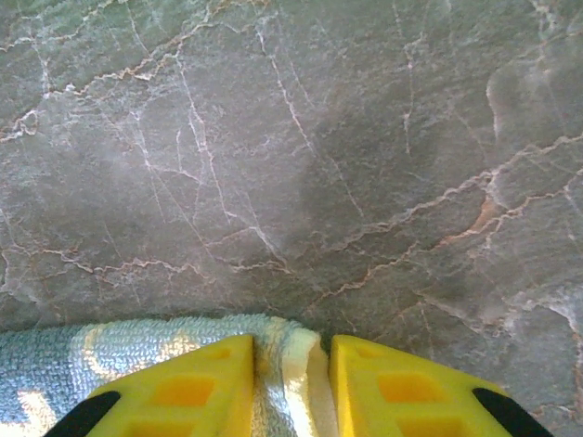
depth at the spot at column 419, row 408 ... 59 mm
the spot at column 481, row 289 depth value ... 83 mm
estimated depth of the spot at column 265, row 64 ... 84 mm
